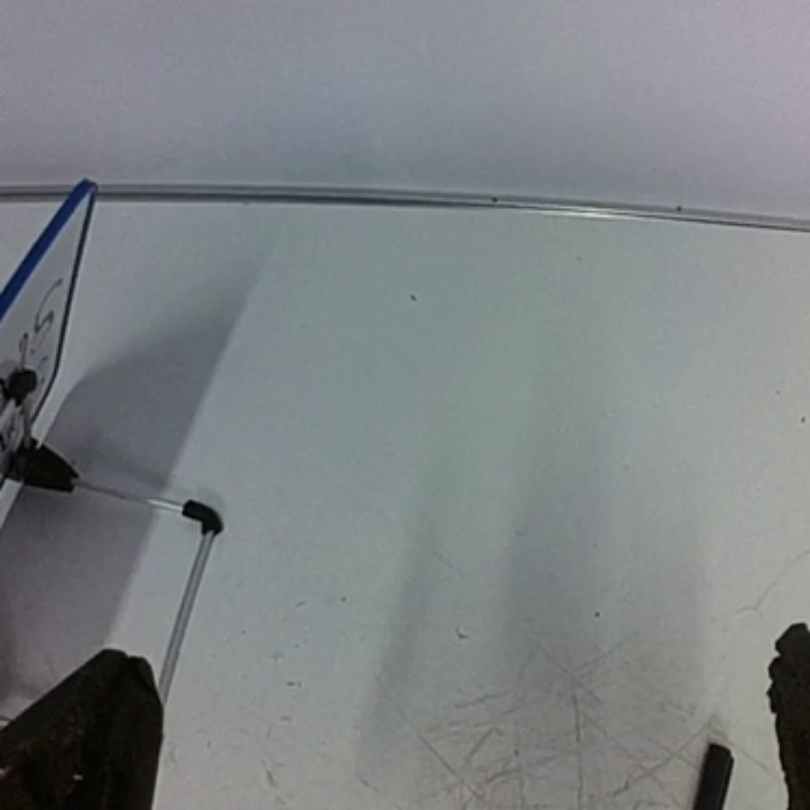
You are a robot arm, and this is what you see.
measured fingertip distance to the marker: 11.0 inches
